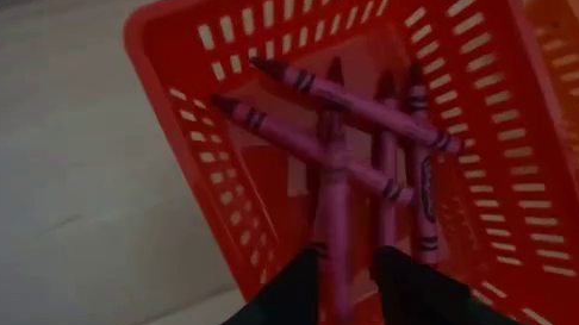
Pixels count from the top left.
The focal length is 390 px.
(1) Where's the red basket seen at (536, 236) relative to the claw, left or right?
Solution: Right, as far as I can tell.
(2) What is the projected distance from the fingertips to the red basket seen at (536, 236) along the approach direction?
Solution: That'd be 36mm.
